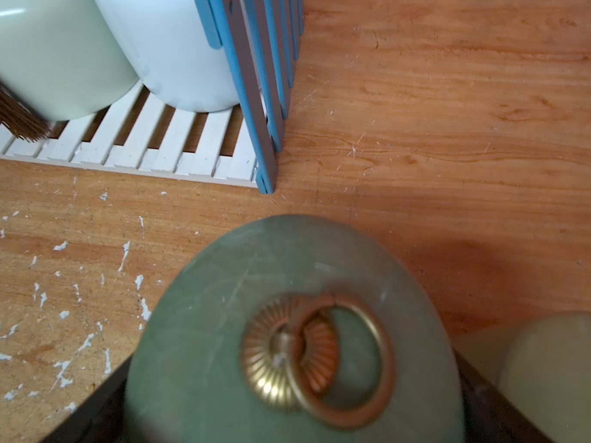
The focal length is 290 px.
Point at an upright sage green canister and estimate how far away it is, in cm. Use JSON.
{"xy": [270, 290], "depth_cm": 7.0}
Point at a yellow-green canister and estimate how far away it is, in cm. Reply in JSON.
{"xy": [588, 371], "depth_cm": 9.3}
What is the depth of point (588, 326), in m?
0.10
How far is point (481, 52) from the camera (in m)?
0.30
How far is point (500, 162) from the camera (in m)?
0.24
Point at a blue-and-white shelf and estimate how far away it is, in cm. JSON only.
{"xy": [162, 149], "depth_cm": 24.3}
